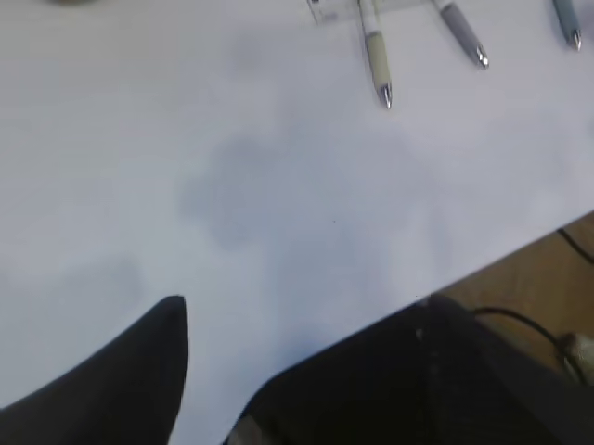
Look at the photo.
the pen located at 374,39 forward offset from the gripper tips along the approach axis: 241 mm
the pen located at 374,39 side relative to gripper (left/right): Right
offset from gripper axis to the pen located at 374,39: 50 mm to the right, then 68 mm up
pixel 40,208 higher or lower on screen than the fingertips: Higher
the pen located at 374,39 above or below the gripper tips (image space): Above
